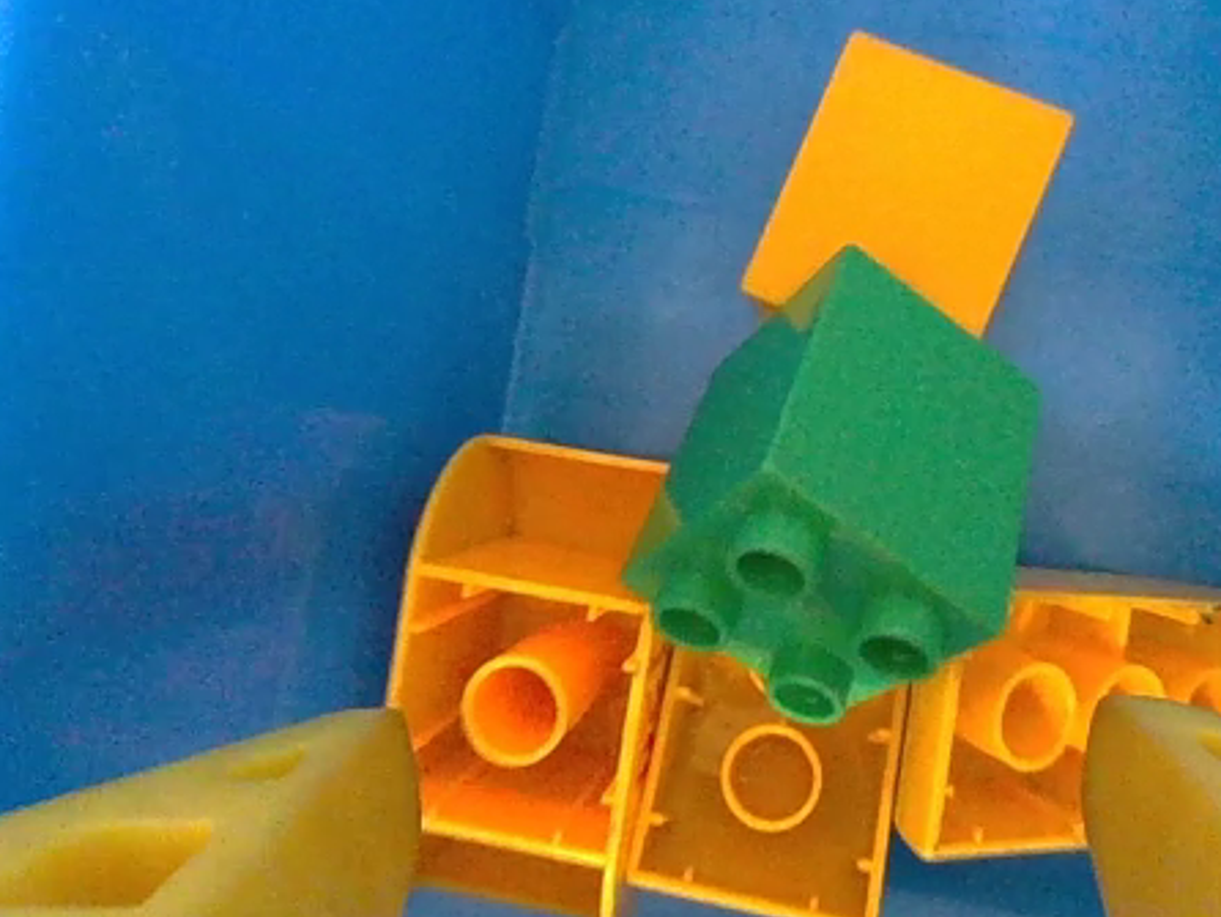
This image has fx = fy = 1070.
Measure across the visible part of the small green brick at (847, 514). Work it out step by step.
Physical size ~ 4.5 cm
Endpoints: (739, 659), (977, 341)
Size in pixels = sqrt((977 - 739)**2 + (659 - 341)**2) = 397 px
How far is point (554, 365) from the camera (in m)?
0.176
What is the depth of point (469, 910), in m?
0.173
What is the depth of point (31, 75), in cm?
7.5
